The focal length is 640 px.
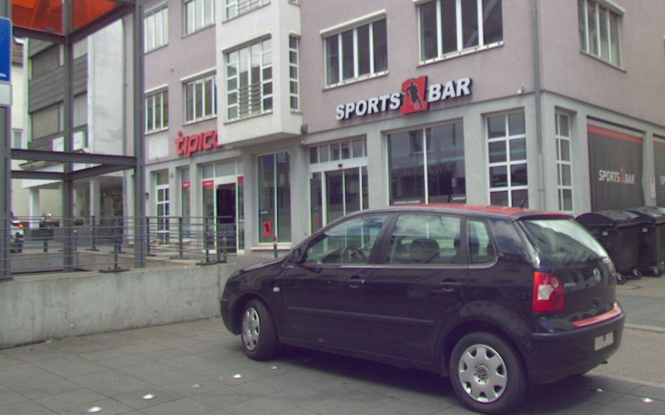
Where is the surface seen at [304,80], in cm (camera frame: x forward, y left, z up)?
(1788, 77, 345)

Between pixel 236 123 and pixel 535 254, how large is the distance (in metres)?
15.3

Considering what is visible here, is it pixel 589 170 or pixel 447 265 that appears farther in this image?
pixel 589 170

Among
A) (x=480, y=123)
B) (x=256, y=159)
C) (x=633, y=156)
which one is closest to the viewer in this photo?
(x=480, y=123)

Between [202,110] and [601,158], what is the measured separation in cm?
1298

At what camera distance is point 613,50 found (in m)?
15.7

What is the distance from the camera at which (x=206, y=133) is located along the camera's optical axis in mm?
21158

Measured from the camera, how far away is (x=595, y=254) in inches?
176

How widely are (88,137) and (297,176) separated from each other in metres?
13.8

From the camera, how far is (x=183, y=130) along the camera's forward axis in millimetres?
22378

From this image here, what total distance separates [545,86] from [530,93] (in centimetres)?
34

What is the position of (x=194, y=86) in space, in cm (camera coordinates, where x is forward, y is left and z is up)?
(2218, 467, 406)

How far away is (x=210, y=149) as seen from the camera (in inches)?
833

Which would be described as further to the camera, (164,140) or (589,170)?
(164,140)

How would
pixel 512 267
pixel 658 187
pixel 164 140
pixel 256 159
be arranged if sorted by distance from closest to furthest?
1. pixel 512 267
2. pixel 658 187
3. pixel 256 159
4. pixel 164 140

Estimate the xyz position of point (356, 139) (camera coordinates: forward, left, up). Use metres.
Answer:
(16.91, -0.66, 1.78)

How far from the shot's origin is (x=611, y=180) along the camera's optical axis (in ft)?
49.0

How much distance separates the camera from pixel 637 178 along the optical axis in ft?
53.4

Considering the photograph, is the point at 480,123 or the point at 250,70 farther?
the point at 250,70

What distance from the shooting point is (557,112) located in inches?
522

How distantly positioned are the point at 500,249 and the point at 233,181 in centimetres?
1669

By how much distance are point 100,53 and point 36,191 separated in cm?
886

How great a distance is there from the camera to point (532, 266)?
14.1 feet
